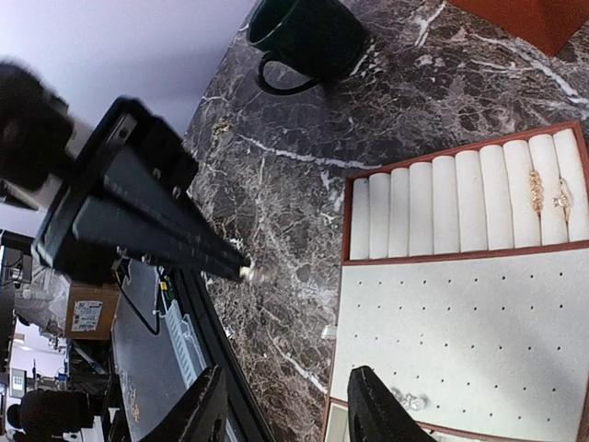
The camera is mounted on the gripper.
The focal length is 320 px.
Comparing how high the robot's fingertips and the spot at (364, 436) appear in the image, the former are higher.
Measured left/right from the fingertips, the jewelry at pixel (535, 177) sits 12 cm to the right.
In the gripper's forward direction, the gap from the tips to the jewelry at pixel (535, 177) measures 5 cm.
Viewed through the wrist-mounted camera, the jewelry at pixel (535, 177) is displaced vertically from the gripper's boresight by 6 cm up.
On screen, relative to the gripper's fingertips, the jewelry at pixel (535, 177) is higher.
